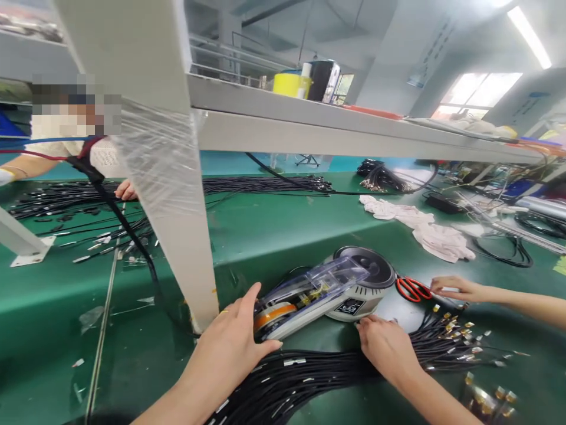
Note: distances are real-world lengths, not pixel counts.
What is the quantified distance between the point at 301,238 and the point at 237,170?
655 mm

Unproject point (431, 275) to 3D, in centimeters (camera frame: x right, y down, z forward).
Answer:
(47.1, 26.3, 56.6)

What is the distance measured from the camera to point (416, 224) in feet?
2.584

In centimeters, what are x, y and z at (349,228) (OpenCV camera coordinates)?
(24.9, 7.7, 68.2)

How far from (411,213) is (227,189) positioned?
2.884 ft

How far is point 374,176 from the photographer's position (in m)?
1.208

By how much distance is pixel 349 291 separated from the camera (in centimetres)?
32.2

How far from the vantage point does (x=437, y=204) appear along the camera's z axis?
3.472 feet

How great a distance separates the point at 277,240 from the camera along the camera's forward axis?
0.568 meters

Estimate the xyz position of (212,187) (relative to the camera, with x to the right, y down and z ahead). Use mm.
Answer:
(-297, -140, 805)

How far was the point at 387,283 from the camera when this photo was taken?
33.0 centimetres

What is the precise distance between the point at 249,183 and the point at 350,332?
777 mm

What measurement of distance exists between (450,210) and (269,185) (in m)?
1.030

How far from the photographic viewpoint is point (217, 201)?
718 mm

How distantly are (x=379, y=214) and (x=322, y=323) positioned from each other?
645 millimetres

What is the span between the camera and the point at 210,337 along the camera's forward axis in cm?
22.4

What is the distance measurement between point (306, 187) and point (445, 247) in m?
0.654

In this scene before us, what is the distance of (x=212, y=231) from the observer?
0.567 meters
